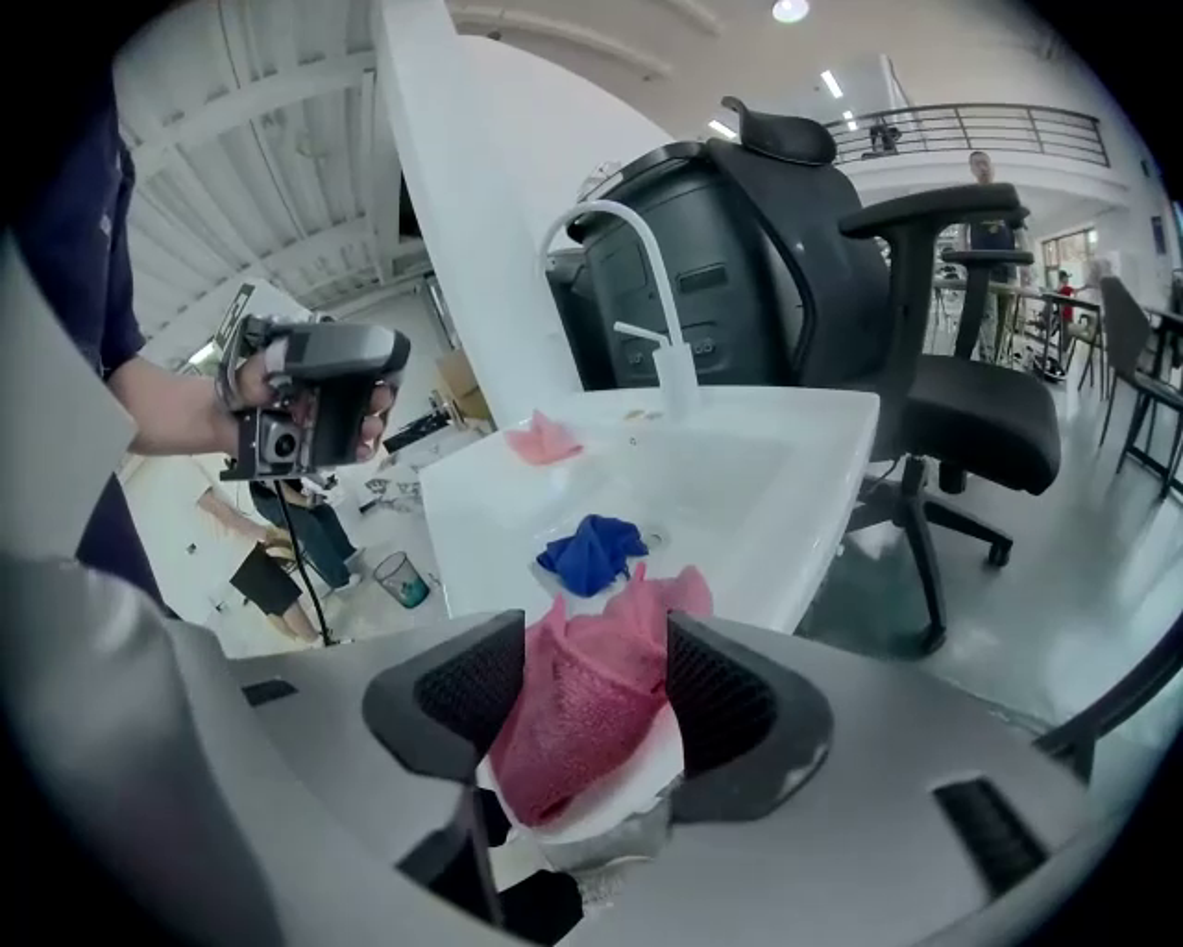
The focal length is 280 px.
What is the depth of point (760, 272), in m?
0.482
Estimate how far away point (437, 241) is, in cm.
52.0
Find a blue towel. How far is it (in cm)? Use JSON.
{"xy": [585, 561], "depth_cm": 36.6}
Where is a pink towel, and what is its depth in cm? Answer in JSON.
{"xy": [544, 442], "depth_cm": 61.9}
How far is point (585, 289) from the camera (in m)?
1.015
